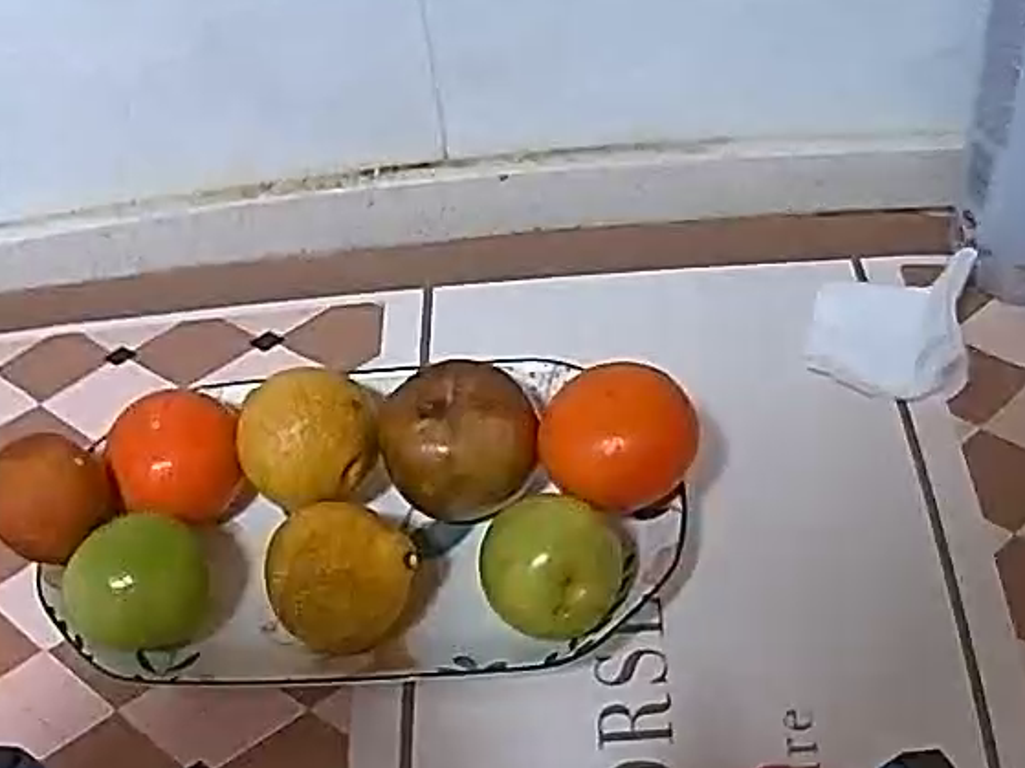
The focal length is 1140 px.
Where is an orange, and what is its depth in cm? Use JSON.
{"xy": [622, 427], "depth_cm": 42.8}
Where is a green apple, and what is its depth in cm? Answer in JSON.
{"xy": [551, 569], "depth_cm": 40.7}
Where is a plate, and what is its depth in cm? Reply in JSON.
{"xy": [448, 635], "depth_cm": 44.8}
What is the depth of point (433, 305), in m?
0.586
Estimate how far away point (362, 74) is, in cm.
54.6
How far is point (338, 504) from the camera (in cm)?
43.9
